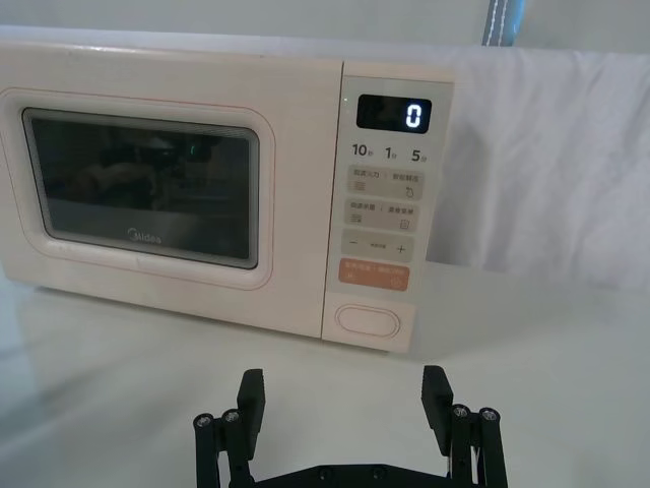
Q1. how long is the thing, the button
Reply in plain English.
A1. Physically, the button is about 5.7 centimetres in length.

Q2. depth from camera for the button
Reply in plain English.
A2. From where the picture was taken, the button is about 35.6 centimetres away.

